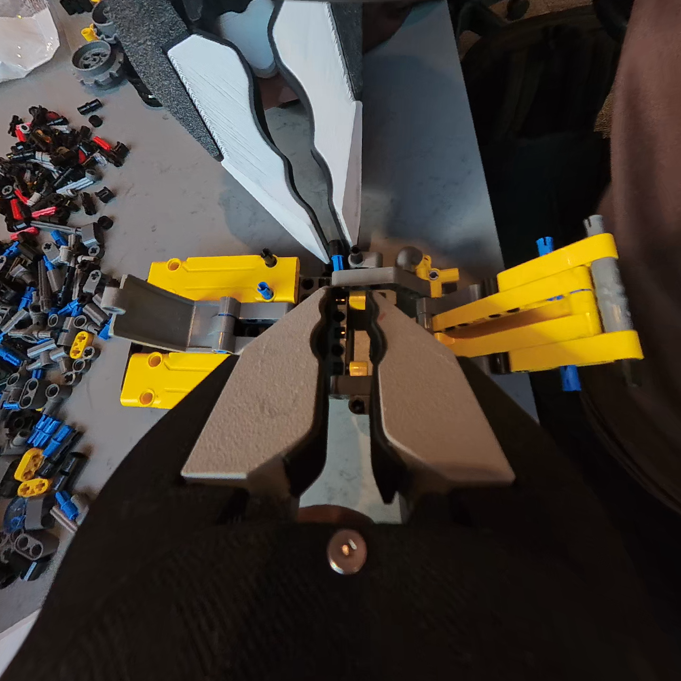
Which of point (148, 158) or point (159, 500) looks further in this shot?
point (148, 158)

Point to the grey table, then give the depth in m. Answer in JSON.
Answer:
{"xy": [416, 146], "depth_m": 0.197}

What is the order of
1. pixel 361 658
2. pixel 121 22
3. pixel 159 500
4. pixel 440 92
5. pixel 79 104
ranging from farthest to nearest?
1. pixel 79 104
2. pixel 440 92
3. pixel 121 22
4. pixel 159 500
5. pixel 361 658

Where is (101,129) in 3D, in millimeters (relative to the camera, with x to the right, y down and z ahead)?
(-171, -154, 233)

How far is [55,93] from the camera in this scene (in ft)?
0.813

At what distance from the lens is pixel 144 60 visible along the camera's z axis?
12.2 centimetres

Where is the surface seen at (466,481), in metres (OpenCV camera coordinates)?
(0.025, 0.027, 0.064)

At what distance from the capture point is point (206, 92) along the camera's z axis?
0.126 m

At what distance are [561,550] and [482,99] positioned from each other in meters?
0.751

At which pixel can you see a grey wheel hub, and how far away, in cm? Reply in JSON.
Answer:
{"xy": [97, 62], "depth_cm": 23.4}

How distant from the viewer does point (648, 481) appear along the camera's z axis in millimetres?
211

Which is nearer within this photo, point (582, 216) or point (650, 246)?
point (650, 246)

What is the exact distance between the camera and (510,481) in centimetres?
6.4

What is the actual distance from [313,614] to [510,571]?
2.9 centimetres

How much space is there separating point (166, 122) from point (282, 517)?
0.275m

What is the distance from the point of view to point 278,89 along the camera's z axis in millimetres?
168

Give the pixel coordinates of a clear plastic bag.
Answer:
(1, 20)

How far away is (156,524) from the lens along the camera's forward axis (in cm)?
6.0

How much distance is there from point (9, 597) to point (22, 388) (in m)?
0.096

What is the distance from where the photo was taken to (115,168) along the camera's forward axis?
223mm
